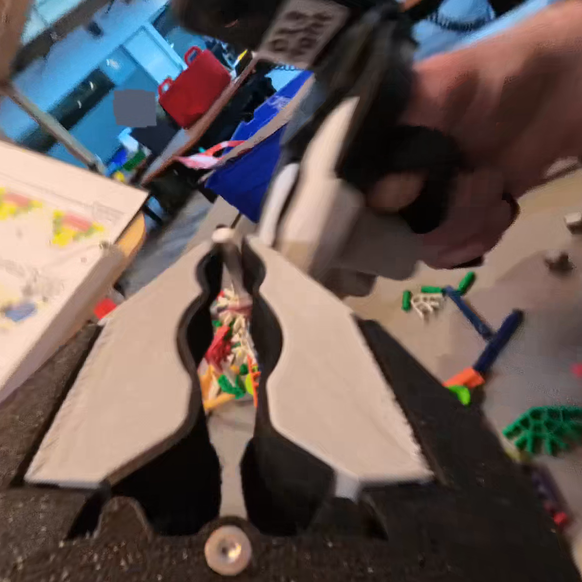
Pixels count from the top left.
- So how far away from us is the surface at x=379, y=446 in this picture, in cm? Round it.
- 7 cm.
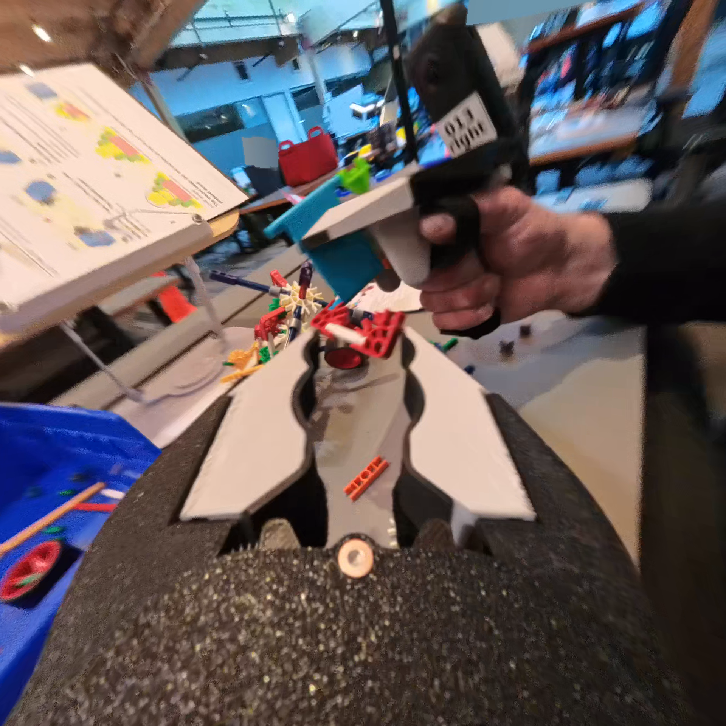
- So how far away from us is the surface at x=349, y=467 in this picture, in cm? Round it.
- 24 cm.
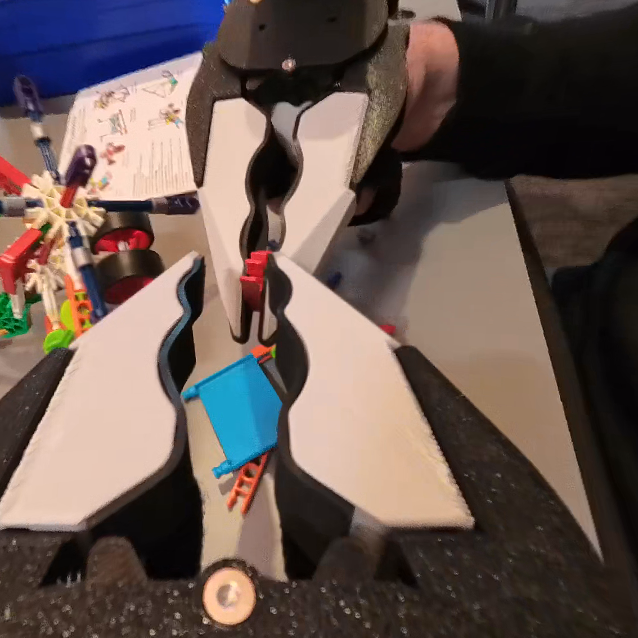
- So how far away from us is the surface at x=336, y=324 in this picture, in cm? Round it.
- 10 cm.
